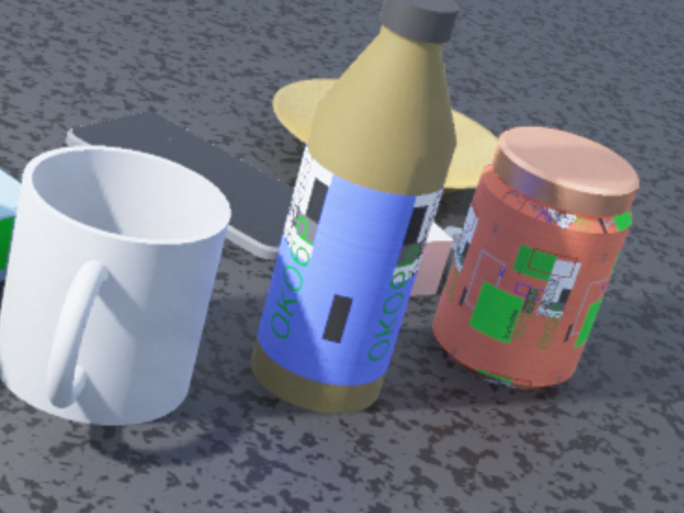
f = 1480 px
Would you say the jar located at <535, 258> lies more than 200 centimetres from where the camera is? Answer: No.
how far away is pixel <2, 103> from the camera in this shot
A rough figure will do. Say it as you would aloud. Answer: Eighty-five centimetres.
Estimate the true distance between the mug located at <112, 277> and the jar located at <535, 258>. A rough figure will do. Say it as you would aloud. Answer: Twenty centimetres.
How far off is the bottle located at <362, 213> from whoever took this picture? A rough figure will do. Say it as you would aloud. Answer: Sixty centimetres.
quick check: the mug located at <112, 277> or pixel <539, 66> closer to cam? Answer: The mug located at <112, 277>.
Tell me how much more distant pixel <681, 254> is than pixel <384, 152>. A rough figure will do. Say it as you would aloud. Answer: Thirty-two centimetres.
